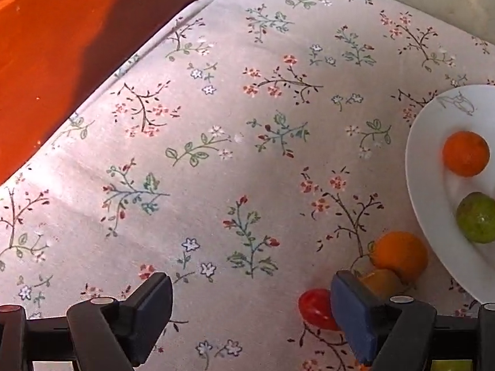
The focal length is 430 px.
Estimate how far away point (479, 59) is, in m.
0.345
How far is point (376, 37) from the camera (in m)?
0.358
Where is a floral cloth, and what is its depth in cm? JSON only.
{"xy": [229, 137], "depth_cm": 29.2}
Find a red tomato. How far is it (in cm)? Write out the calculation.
Location: (314, 308)
Edges: (311, 288), (321, 329)
Span in pixels = √((321 - 311)² + (329 - 288)²) = 42 px
Real span ≈ 2.2 cm
Depth = focal length · real span / span in pixels = 430 · 2.2 / 42 = 22.5 cm
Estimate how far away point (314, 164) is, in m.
0.282
